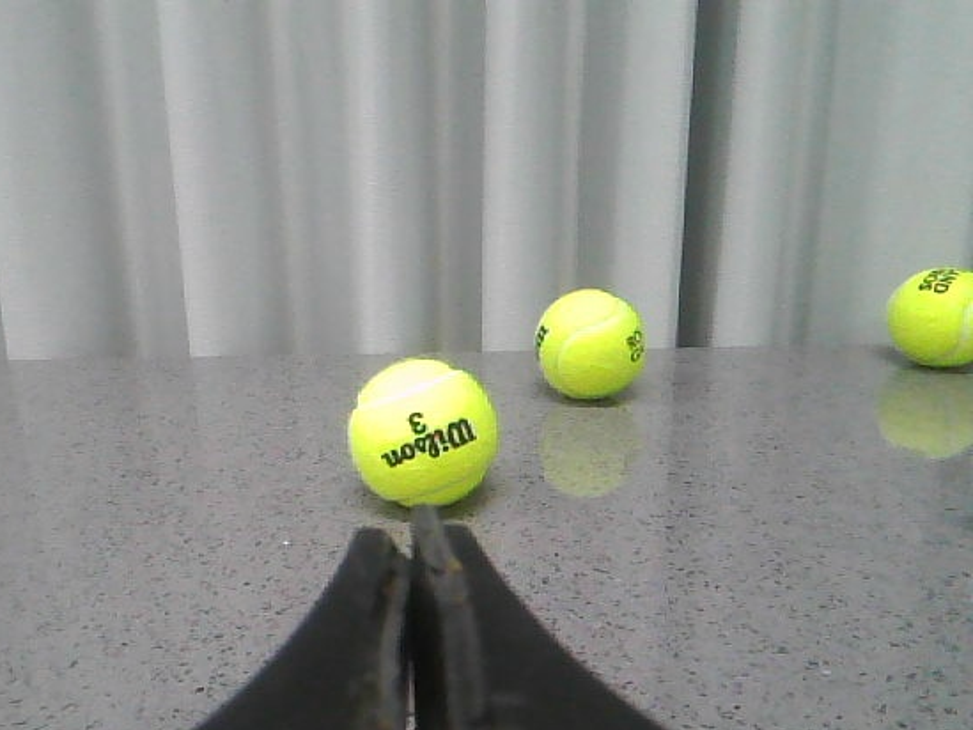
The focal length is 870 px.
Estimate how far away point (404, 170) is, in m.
0.647
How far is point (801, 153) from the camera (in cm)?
64.3
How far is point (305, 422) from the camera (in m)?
0.526
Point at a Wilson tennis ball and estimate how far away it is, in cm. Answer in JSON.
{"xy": [931, 305], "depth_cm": 56.4}
